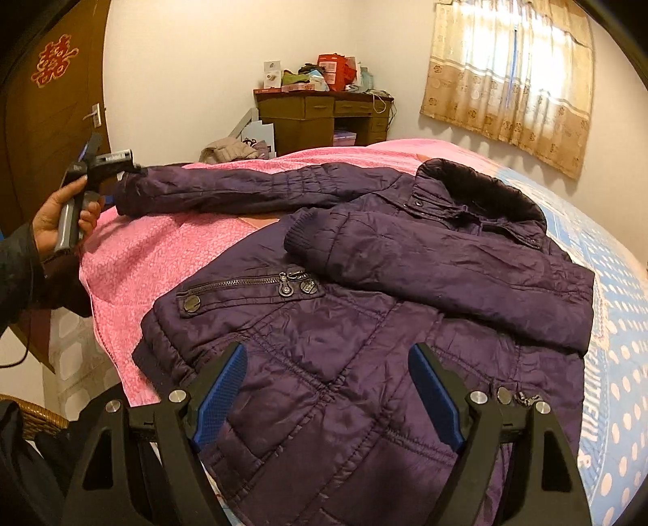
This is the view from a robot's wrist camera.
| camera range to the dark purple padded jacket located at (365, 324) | 19.8 cm |
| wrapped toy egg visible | Nope |
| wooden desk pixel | (324, 117) |
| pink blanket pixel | (170, 243) |
